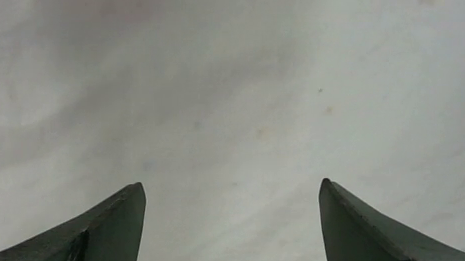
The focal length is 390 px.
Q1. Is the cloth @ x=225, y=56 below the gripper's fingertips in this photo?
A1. no

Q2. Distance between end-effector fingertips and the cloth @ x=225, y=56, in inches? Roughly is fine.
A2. 5 in

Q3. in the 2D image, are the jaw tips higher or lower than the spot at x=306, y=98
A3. lower

